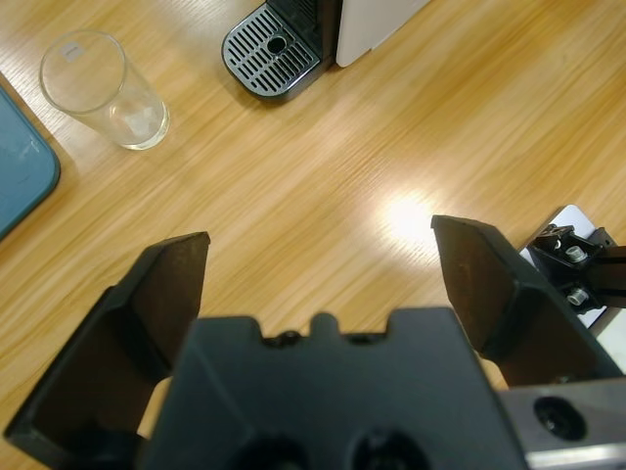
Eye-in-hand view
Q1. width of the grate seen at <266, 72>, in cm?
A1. 8.3

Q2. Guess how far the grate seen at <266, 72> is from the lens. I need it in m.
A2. 0.288

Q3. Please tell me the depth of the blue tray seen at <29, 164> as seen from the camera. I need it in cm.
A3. 29.4

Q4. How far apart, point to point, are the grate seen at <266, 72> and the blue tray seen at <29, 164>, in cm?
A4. 26.3

